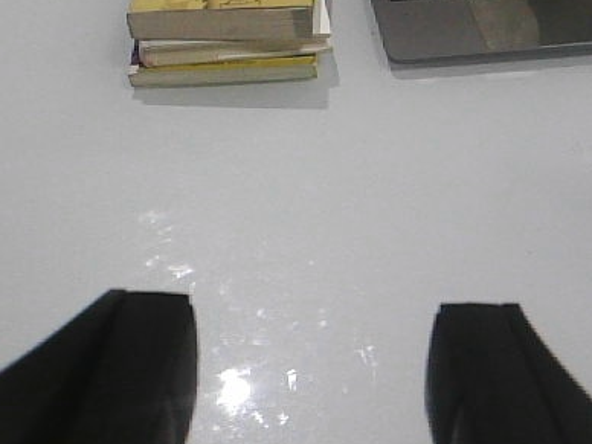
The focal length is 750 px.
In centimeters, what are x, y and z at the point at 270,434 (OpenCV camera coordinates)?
(-1.3, 11.1, 40.3)

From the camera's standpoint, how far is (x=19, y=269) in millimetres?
487

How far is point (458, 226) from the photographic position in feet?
1.628

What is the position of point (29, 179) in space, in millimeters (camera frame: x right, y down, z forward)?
(-191, -31, 544)

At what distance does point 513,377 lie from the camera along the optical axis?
0.095 m

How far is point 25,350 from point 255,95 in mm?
266

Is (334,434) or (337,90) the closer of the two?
(334,434)

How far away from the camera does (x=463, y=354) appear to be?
3.93 inches

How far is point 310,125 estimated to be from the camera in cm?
57.3

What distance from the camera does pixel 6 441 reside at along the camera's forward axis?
76mm

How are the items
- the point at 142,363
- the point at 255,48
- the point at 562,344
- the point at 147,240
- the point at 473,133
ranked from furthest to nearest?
the point at 255,48, the point at 473,133, the point at 147,240, the point at 562,344, the point at 142,363

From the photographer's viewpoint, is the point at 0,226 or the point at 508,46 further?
the point at 508,46

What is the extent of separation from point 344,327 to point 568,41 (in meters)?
0.341

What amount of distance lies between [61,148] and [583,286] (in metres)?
0.380

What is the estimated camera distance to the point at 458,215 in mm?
503

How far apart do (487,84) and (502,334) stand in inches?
20.71

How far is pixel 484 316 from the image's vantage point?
110 millimetres

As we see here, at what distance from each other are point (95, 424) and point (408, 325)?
1.211ft

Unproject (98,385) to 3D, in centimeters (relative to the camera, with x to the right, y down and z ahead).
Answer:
(-2.4, 2.0, 9.5)

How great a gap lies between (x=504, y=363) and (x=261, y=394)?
13.11 inches

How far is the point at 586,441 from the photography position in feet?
0.275

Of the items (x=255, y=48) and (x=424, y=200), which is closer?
(x=424, y=200)

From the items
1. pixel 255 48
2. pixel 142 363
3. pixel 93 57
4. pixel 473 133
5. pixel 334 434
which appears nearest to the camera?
pixel 142 363
